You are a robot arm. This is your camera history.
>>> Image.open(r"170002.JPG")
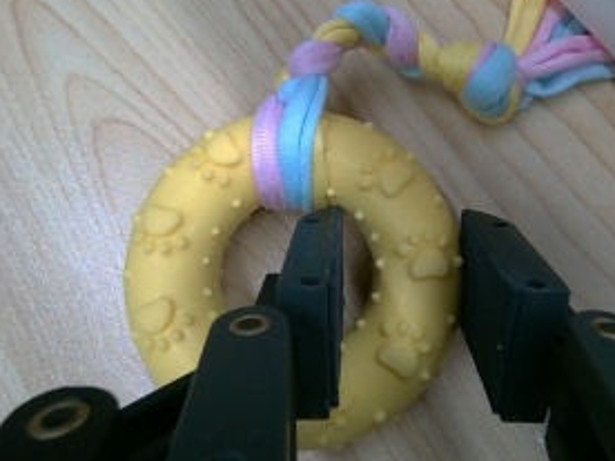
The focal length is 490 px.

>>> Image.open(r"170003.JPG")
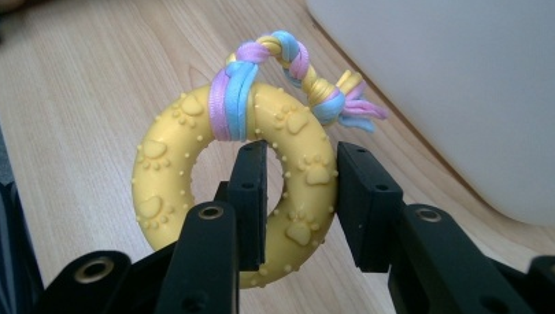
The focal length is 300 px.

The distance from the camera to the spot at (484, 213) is 187 mm.
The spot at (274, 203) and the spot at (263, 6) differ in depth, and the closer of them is the spot at (274, 203).
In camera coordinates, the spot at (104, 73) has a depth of 230 mm.
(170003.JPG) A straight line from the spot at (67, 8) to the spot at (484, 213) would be 364 mm long.
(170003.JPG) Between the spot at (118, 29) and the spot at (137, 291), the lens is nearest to the spot at (137, 291).
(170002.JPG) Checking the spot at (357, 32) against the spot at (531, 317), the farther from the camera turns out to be the spot at (357, 32).
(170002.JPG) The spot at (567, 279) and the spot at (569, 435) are 51 mm apart.
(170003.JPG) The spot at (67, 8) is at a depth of 260 mm.
